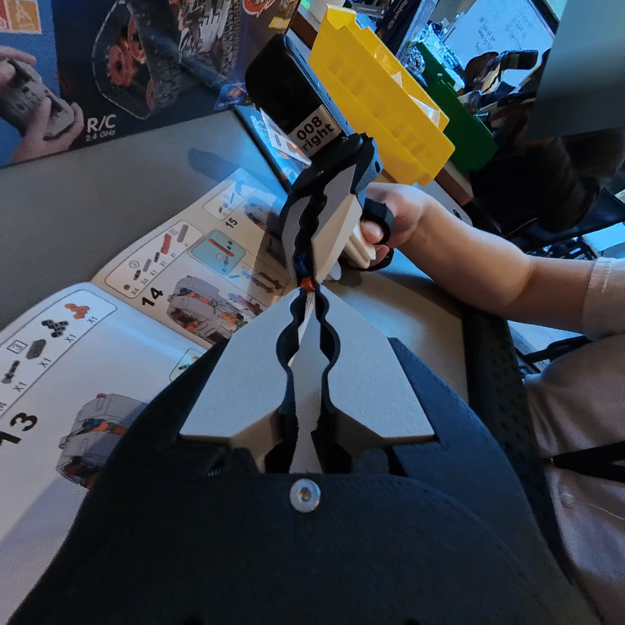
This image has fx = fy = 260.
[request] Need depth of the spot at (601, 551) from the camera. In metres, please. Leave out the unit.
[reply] 0.243
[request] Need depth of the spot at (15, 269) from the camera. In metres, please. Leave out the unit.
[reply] 0.131
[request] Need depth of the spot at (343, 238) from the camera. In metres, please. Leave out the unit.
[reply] 0.163
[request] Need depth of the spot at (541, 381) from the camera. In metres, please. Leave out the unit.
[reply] 0.366
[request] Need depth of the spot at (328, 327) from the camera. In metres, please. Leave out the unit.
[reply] 0.101
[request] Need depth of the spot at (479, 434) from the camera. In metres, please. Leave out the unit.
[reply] 0.064
